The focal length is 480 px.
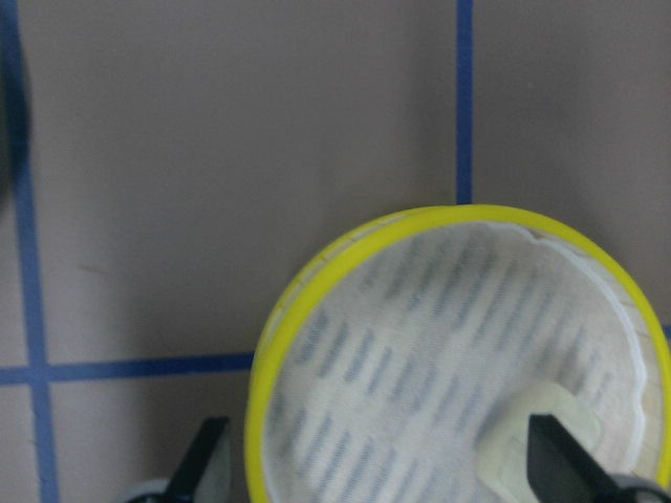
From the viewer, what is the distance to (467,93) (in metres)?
0.283

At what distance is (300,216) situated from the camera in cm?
27.4

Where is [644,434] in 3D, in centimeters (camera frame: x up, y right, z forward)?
(-9.6, 16.0, 25.3)

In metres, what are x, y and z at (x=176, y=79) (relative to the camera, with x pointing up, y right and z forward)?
(0.092, -0.087, 0.259)

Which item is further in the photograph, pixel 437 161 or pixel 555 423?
pixel 437 161

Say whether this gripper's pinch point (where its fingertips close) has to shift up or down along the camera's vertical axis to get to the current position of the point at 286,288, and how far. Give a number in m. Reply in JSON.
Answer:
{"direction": "up", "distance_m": 0.037}

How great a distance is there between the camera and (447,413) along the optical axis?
0.265 metres

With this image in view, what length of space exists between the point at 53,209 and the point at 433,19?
0.233 metres

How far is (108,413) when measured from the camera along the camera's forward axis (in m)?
0.267

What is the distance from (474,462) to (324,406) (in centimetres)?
9.0

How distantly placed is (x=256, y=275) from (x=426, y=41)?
0.540 feet

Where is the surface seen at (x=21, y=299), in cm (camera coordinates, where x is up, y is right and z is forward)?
(-2.6, -16.9, 25.6)

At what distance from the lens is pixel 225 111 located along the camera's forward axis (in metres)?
0.264

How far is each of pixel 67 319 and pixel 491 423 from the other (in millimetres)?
237

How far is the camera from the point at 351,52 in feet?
0.890

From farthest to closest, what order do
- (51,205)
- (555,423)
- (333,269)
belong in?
(51,205) > (333,269) > (555,423)

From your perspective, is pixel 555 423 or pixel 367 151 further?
pixel 367 151

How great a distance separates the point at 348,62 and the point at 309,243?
10.4 cm

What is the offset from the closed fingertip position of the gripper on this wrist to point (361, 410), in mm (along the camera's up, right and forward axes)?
(-27, -1, 98)

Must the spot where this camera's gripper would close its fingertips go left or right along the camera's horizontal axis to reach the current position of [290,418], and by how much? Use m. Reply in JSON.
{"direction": "left", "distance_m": 0.038}

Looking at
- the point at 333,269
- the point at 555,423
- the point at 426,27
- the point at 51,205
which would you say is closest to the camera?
the point at 555,423

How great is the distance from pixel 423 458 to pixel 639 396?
0.119 m

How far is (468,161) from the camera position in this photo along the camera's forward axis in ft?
0.940

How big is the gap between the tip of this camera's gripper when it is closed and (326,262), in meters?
0.109

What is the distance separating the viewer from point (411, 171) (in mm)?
282

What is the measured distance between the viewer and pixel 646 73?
299mm

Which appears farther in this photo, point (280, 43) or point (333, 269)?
point (280, 43)
